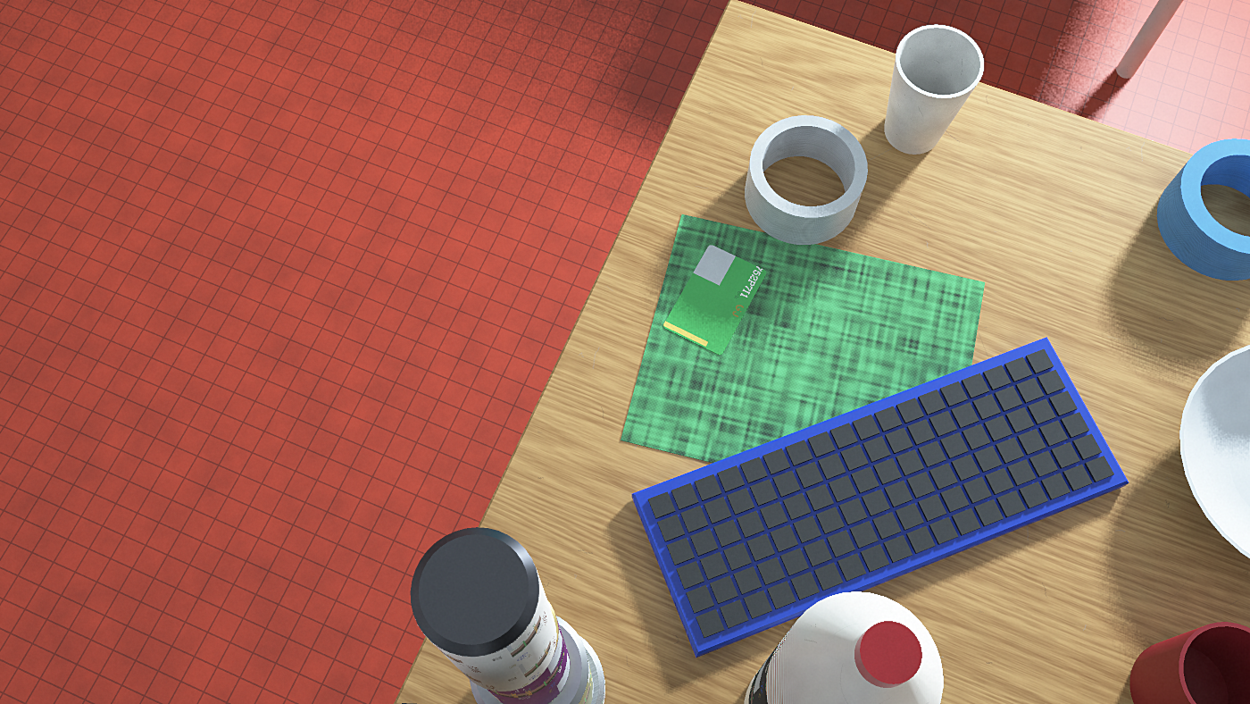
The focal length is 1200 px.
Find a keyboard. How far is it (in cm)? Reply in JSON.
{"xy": [874, 494], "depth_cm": 91.1}
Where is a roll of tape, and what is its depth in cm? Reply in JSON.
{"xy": [817, 146], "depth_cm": 102.2}
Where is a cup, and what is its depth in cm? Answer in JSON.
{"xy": [933, 72], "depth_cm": 101.5}
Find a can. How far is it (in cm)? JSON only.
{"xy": [485, 607], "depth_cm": 48.7}
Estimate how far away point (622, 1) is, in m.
1.849
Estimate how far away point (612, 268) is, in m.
1.002
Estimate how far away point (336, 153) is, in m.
1.749
